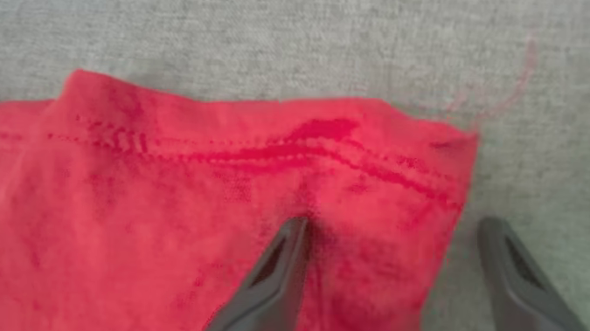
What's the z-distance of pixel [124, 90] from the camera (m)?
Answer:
About 0.119 m.
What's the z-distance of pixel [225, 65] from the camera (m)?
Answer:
About 0.117 m.
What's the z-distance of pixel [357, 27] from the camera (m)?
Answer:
About 0.106 m.
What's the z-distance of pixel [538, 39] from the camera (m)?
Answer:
About 0.089 m.
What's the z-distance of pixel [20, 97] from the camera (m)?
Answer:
About 0.141 m.
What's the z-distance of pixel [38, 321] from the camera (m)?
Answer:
About 0.118 m.
